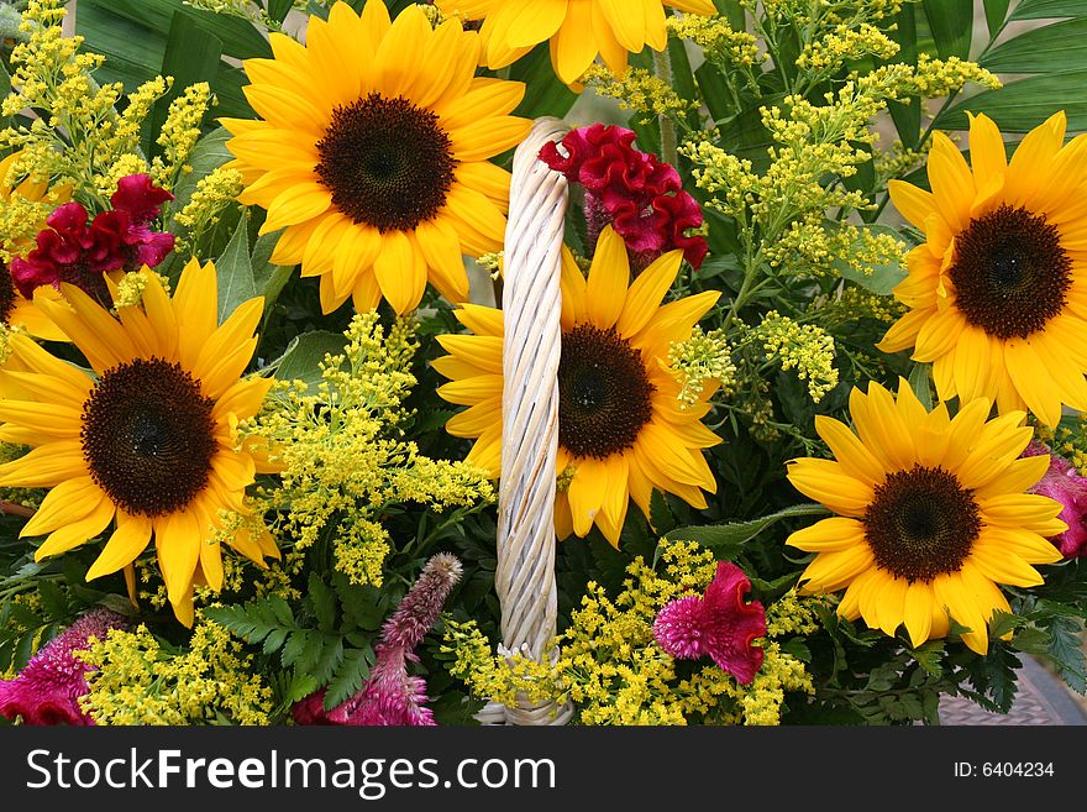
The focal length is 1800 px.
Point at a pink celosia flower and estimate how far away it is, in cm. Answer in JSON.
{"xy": [393, 660], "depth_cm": 80.8}
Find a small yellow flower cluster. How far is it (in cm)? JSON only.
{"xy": [635, 660], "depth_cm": 79.5}
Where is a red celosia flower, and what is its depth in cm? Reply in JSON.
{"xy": [629, 193], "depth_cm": 81.7}
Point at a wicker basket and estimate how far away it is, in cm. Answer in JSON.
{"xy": [531, 419], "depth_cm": 78.3}
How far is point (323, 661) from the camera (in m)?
0.799
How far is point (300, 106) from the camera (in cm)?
82.0
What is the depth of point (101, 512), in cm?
80.4
